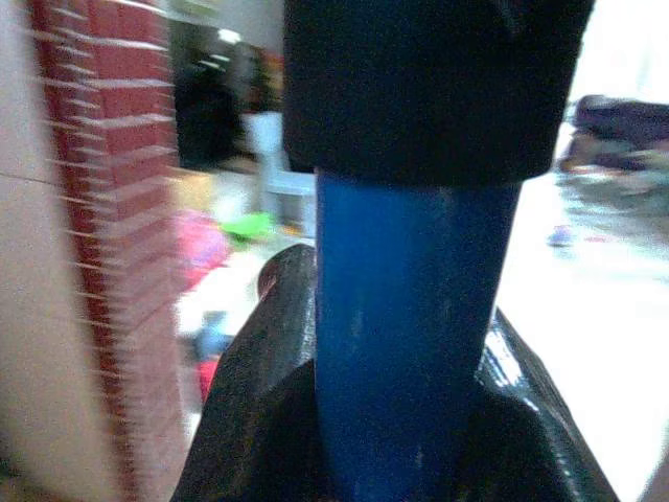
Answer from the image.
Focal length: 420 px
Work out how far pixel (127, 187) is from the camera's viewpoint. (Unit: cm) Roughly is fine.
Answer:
About 64 cm
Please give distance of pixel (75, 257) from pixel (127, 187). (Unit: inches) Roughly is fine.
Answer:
About 5 in
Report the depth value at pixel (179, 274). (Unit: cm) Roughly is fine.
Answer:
About 81 cm
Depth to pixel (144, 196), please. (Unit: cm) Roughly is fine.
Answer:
About 68 cm
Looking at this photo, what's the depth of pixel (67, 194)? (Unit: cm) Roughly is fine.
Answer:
About 61 cm
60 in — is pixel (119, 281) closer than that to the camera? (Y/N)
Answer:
Y
